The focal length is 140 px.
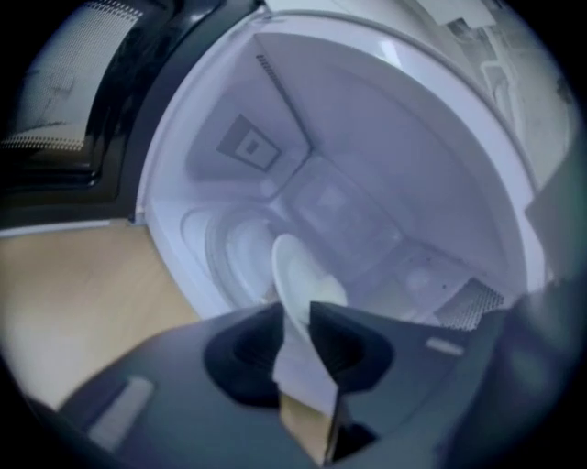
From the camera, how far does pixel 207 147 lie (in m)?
0.114

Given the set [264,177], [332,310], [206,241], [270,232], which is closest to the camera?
[332,310]

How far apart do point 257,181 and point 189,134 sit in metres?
0.174

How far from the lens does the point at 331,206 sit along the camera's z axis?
0.282 meters

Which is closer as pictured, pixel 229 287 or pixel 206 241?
pixel 229 287

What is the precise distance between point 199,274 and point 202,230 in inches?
2.08

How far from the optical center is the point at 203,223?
0.445 ft

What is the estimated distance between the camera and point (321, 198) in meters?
0.289

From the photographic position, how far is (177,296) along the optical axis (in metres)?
0.102

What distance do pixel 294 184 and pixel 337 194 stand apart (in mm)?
98

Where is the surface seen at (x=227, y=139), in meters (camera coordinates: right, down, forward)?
(-0.079, -0.108, 0.130)

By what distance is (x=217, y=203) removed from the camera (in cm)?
17.5

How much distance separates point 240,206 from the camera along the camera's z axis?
0.219 metres

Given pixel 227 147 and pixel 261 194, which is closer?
pixel 227 147

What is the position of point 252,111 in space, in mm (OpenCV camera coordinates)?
(-50, -140, 123)

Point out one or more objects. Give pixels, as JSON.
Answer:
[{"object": "open microwave", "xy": [367, 165]}, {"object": "white plate", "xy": [298, 270]}]

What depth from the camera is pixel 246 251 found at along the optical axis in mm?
148

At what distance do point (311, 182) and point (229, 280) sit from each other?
0.840ft
